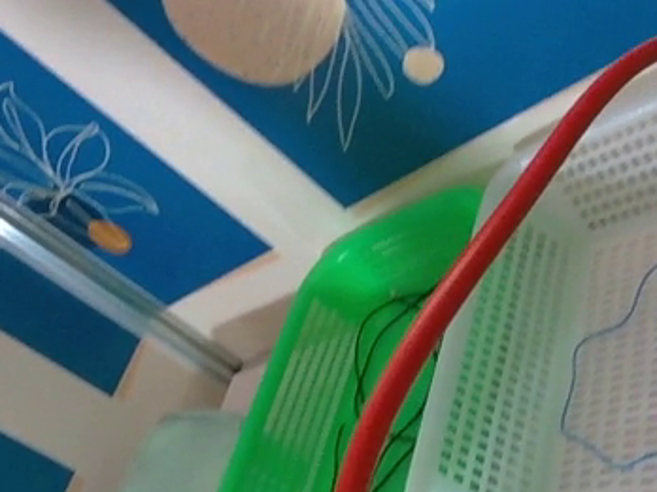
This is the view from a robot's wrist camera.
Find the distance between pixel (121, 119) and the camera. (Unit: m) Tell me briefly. The camera is separated from pixel (121, 119) by 0.791 m.
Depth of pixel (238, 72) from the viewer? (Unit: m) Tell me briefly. Pixel (238, 72) has a depth from the camera of 0.699 m.
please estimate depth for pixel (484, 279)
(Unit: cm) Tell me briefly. Pixel (484, 279) sits 59.6 cm from the camera.
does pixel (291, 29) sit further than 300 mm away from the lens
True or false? True.
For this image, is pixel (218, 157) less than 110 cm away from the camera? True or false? True.
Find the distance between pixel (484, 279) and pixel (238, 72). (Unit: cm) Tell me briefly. A string stretched from pixel (484, 279) to pixel (238, 72) would measure 30.0 cm.
